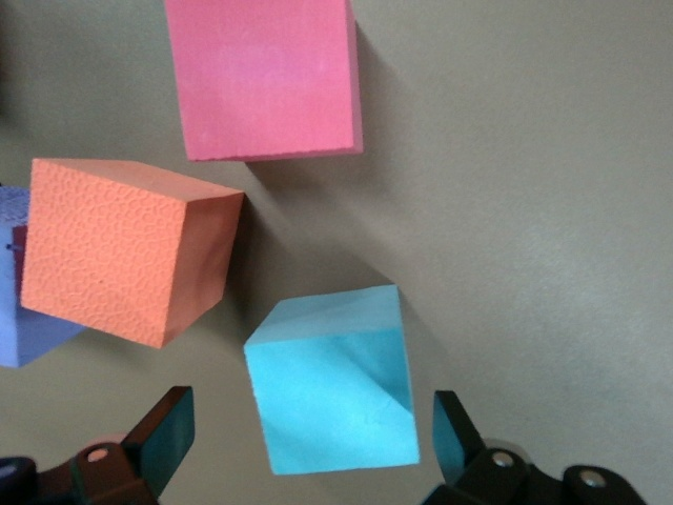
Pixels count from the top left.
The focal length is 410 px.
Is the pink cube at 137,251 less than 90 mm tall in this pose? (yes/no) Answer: Yes.
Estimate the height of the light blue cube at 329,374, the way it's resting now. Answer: 61 mm.
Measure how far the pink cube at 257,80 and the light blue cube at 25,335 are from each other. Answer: 143 mm.
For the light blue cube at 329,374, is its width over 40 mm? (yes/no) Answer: Yes.
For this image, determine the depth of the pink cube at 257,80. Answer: 134 mm.
